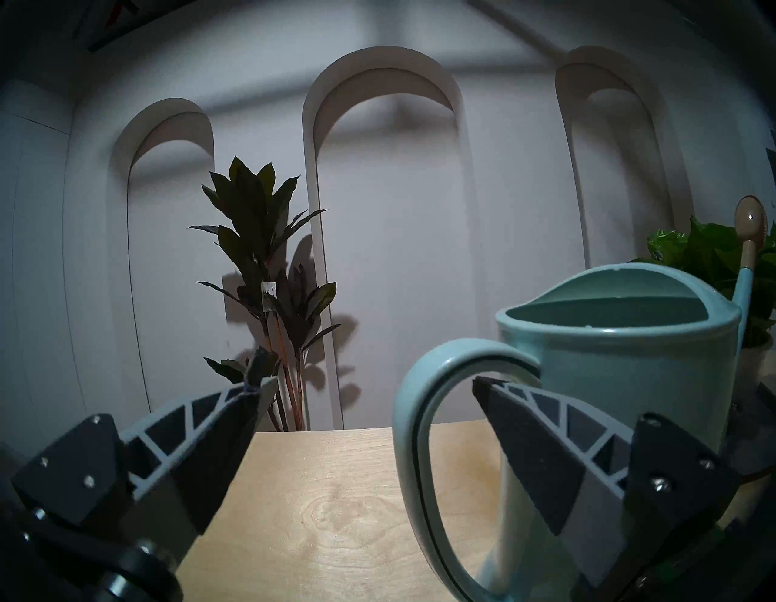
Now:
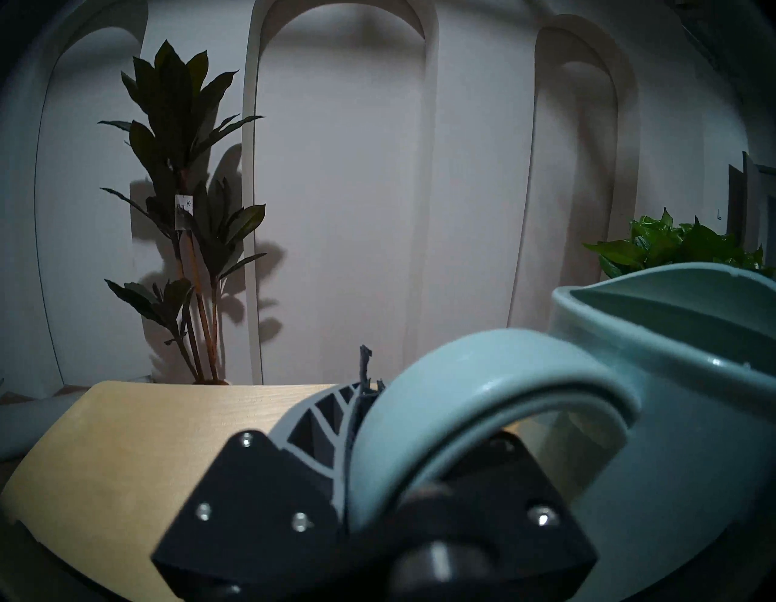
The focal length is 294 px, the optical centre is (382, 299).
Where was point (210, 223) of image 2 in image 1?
[292, 303]
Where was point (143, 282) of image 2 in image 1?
[238, 359]
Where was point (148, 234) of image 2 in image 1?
[241, 317]
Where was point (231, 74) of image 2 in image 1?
[295, 179]
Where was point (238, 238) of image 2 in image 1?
[315, 313]
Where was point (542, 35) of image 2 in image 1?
[561, 75]
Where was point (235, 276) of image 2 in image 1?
[315, 347]
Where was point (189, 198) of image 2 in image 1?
[273, 284]
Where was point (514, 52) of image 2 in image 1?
[536, 99]
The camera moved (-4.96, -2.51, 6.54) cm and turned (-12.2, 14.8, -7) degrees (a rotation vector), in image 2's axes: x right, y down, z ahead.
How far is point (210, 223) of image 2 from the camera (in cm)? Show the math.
Same point in image 1: (292, 303)
Lens distortion: too large to triangulate
Estimated depth ≈ 109.6 cm
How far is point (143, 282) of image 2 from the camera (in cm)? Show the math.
Same point in image 1: (238, 359)
Lens distortion: too large to triangulate
Estimated depth ≈ 117.7 cm
